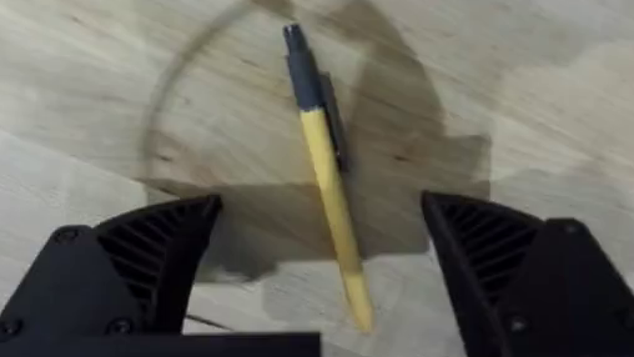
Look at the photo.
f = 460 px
Looking at this photo, what's the depth of point 146,54?
A. 329 mm B. 585 mm C. 185 mm D. 104 mm
C
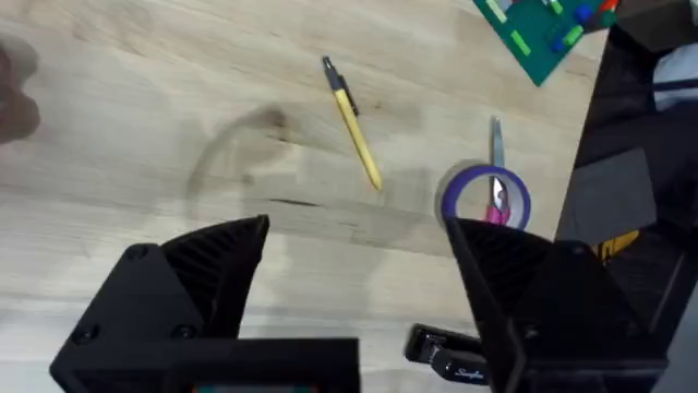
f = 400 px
Looking at this photo, what's the depth of point 602,38?
A. 500 mm B. 318 mm
A
